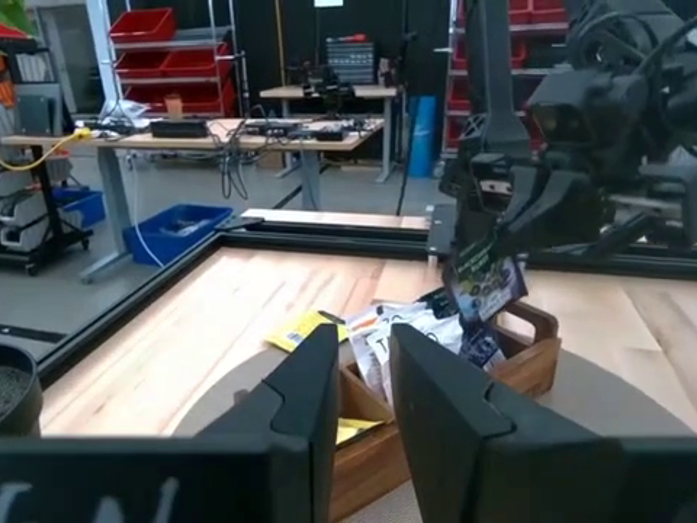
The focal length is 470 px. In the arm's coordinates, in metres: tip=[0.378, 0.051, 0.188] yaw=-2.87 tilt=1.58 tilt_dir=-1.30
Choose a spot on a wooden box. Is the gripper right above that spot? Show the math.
Wooden box: at (372, 471)
Going straight down, the gripper lands: below the picture
Offset right in the picture ≈ 0.017 m
Offset up in the picture ≈ 0.129 m
Picture right, in the arm's axes = (cos(yaw), sin(yaw)) = (cos(-2.87), sin(-2.87)) = (-0.963, -0.268)
Picture up, in the arm's axes = (-sin(yaw), cos(yaw)) = (0.268, -0.963)
Move = offset right * picture right + offset up * picture up = 0.017 * (-0.963, -0.268) + 0.129 * (0.268, -0.963) = (0.018, -0.129) m
Target = tip + move = (0.378, 0.051) + (0.018, -0.129) = (0.396, -0.078) m
Distance to move = sqrt(0.018^2 + (-0.129)^2) = 0.130 m
Lined up (within 0.02 m)? 0.130 >= 0.02, so no
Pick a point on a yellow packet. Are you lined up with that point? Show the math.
Yellow packet: at (353, 427)
Going straight down, the gripper lands: below the picture
Offset right in the picture ≈ 0.007 m
Offset up in the picture ≈ 0.152 m
Picture right, in the arm's axes = (cos(yaw), sin(yaw)) = (cos(-2.87), sin(-2.87)) = (-0.963, -0.268)
Picture up, in the arm's axes = (-sin(yaw), cos(yaw)) = (0.268, -0.963)
Move = offset right * picture right + offset up * picture up = 0.007 * (-0.963, -0.268) + 0.152 * (0.268, -0.963) = (0.034, -0.148) m
Target = tip + move = (0.378, 0.051) + (0.034, -0.148) = (0.412, -0.097) m
Distance to move = sqrt(0.034^2 + (-0.148)^2) = 0.152 m
Lined up (within 0.02 m)? 0.152 >= 0.02, so no
